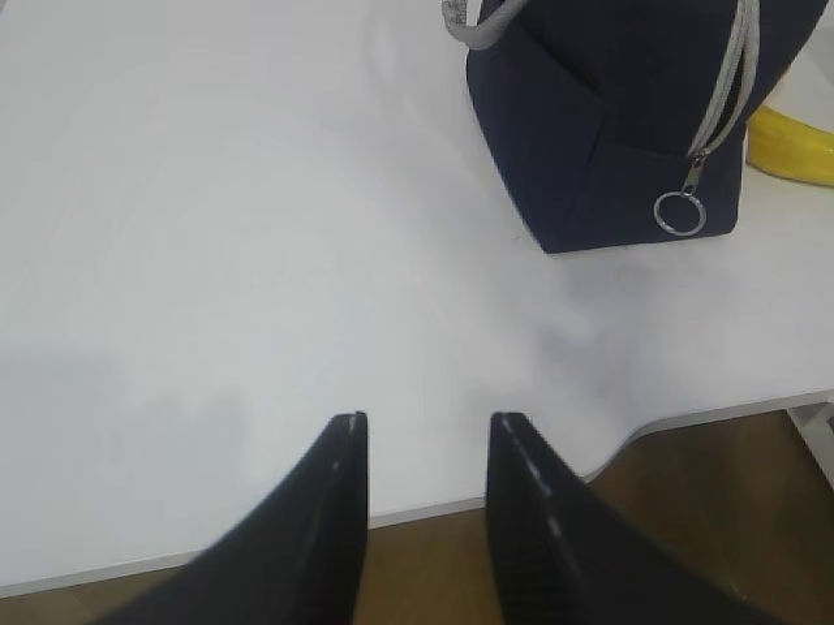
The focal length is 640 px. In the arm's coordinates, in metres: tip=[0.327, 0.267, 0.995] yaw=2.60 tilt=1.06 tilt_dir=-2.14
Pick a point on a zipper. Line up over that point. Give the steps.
Zipper: pixel (743, 44)
Where the gripper would land: below the image
Gap right in the image ≈ 0.161 m
Gap up in the image ≈ 0.250 m
Image right, in the arm's axes = (cos(yaw), sin(yaw)) = (cos(2.60), sin(2.60)) = (-0.857, 0.516)
Image up, in the arm's axes = (-sin(yaw), cos(yaw)) = (-0.516, -0.857)
Move = gap right × image right + gap up × image up = 0.161 × (-0.857, 0.516) + 0.250 × (-0.516, -0.857) = (-0.267, -0.131) m
New position = tip + move = (0.327, 0.267) + (-0.267, -0.131) = (0.060, 0.136) m
Distance to move = √((-0.267)² + (-0.131)²) = 0.297 m
Lined up to begin with (within 0.02 m)? 0.297 ≥ 0.02, so no
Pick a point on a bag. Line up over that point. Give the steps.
Bag: pixel (615, 104)
Where the gripper would land: below the image
Gap right in the image ≈ 0.106 m
Gap up in the image ≈ 0.245 m
Image right, in the arm's axes = (cos(yaw), sin(yaw)) = (cos(2.60), sin(2.60)) = (-0.857, 0.516)
Image up, in the arm's axes = (-sin(yaw), cos(yaw)) = (-0.516, -0.857)
Move = gap right × image right + gap up × image up = 0.106 × (-0.857, 0.516) + 0.245 × (-0.516, -0.857) = (-0.217, -0.155) m
New position = tip + move = (0.327, 0.267) + (-0.217, -0.155) = (0.110, 0.112) m
Distance to move = √((-0.217)² + (-0.155)²) = 0.267 m
Lined up to begin with (within 0.02 m)? 0.267 ≥ 0.02, so no
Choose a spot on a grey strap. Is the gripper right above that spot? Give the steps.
Grey strap: pixel (482, 35)
Where the gripper would land: below the image
Gap right in the image ≈ 0.039 m
Gap up in the image ≈ 0.315 m
Image right, in the arm's axes = (cos(yaw), sin(yaw)) = (cos(2.60), sin(2.60)) = (-0.857, 0.516)
Image up, in the arm's axes = (-sin(yaw), cos(yaw)) = (-0.516, -0.857)
Move = gap right × image right + gap up × image up = 0.039 × (-0.857, 0.516) + 0.315 × (-0.516, -0.857) = (-0.196, -0.250) m
New position = tip + move = (0.327, 0.267) + (-0.196, -0.250) = (0.131, 0.017) m
Distance to move = √((-0.196)² + (-0.250)²) = 0.318 m
Lined up (within 0.02 m)? 0.318 ≥ 0.02, so no
